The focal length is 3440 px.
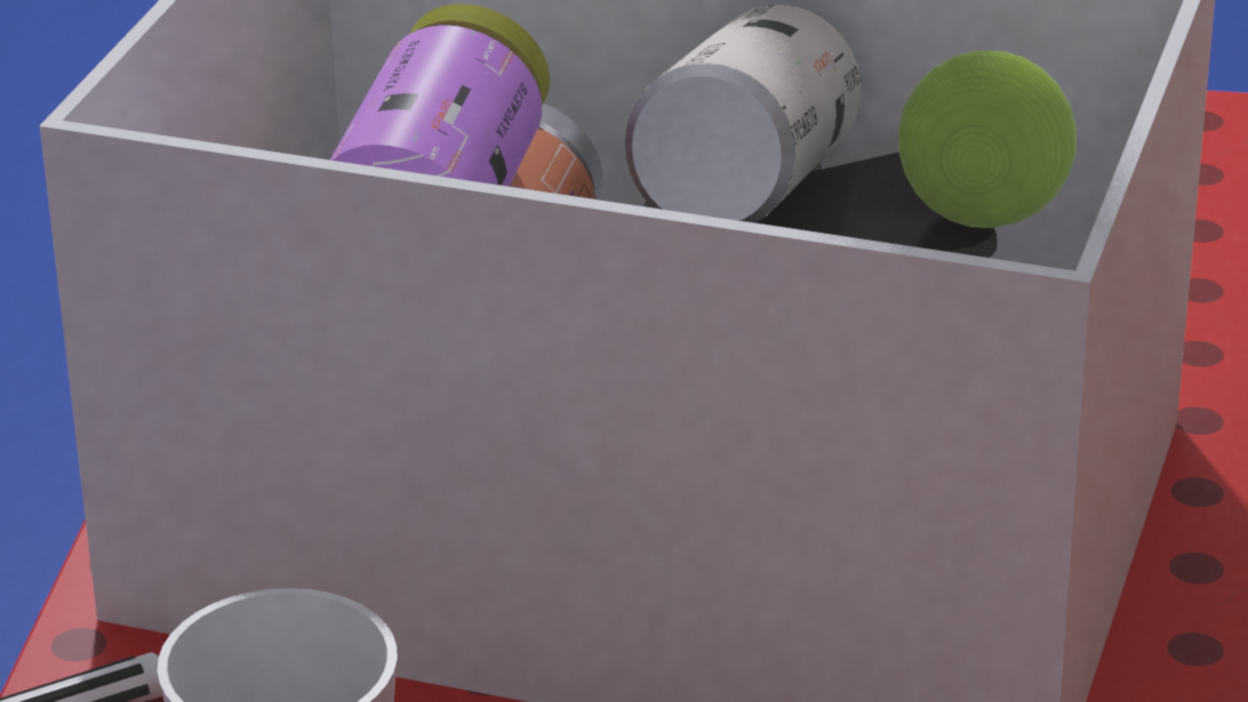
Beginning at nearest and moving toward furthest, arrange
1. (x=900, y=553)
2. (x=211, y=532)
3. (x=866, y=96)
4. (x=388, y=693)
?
(x=388, y=693) < (x=900, y=553) < (x=211, y=532) < (x=866, y=96)

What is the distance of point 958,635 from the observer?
1.222 meters

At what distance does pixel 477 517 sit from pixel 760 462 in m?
0.117

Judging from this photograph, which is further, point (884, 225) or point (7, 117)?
point (7, 117)

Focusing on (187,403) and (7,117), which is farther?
(7,117)

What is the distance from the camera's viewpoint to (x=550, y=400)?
1.224 m

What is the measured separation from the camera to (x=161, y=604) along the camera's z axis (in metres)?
1.333

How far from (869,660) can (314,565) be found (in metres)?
0.215

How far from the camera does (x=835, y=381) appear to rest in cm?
118.2

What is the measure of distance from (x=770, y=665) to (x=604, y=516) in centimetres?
8.3

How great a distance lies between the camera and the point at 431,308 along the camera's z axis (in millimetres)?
1219

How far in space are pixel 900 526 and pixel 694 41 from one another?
0.299 m

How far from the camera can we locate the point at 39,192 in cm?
342.1

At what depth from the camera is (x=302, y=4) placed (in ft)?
4.727

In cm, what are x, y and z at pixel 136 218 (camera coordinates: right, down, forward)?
(-17.6, -4.8, 123.8)

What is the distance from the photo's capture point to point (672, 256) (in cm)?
117.6

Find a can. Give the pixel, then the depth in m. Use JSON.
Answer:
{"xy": [744, 115], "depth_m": 1.283}

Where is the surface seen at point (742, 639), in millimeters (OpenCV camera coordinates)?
(43, 105, 1253)
